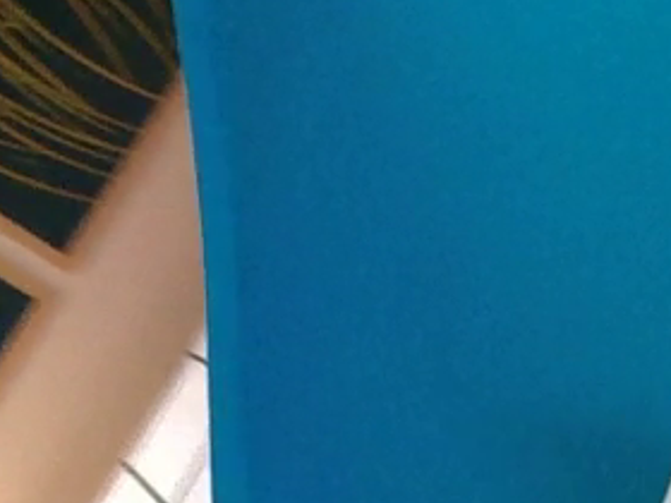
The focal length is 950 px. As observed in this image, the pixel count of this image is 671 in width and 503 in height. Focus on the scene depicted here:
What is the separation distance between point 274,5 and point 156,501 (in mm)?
603

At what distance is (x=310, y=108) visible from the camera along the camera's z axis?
10.2 cm

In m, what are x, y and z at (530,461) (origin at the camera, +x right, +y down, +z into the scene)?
(0.026, 0.028, 0.130)

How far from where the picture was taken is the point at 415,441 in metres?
0.122

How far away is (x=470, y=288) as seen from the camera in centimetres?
11.8

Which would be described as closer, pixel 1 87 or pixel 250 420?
pixel 250 420

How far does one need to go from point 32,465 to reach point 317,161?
71.9cm

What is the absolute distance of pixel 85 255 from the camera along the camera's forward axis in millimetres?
762

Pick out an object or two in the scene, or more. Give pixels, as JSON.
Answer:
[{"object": "paper", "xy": [492, 221]}]

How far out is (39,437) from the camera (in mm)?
753

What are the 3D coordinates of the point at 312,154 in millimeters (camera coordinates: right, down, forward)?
(-3, -10, 104)

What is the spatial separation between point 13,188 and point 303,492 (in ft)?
2.205

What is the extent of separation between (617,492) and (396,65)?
70 millimetres

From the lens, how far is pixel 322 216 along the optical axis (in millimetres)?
106

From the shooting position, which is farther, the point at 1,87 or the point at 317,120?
the point at 1,87

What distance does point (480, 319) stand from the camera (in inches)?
4.71

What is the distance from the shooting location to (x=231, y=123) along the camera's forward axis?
0.099 meters
